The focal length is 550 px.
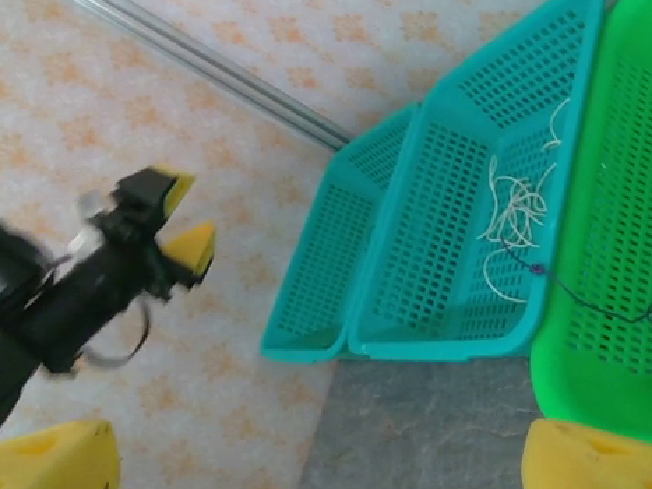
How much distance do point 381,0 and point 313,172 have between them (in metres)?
0.329

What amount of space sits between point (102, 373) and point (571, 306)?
0.584 metres

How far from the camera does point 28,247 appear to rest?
1.458 ft

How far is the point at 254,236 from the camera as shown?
0.836m

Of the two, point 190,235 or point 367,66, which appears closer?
point 190,235

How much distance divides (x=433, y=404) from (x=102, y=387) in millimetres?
422

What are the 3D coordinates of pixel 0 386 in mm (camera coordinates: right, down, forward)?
(-240, 105, 397)

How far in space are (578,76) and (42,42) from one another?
2.246 feet

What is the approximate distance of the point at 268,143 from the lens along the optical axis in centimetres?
87.3

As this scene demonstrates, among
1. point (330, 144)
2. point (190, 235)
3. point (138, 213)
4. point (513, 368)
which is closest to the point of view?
point (138, 213)

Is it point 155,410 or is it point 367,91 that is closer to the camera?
point 155,410

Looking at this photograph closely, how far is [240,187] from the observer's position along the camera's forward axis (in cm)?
83.9

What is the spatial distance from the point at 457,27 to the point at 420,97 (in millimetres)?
143

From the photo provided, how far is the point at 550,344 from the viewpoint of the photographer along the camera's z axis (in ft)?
1.150

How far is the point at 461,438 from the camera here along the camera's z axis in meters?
0.519

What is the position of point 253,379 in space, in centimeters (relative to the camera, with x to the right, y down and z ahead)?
(-10.6, 19.6, 79.6)

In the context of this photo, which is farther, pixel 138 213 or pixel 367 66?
pixel 367 66

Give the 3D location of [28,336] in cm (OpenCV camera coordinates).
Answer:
(-23.1, 7.1, 41.8)

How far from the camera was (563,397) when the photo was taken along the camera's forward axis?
0.328 meters

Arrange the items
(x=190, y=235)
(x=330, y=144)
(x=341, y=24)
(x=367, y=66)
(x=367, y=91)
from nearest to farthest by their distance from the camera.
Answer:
1. (x=190, y=235)
2. (x=341, y=24)
3. (x=367, y=66)
4. (x=367, y=91)
5. (x=330, y=144)

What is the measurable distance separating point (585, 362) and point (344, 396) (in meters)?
0.439

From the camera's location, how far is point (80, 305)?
443 mm

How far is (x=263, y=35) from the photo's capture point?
755 mm
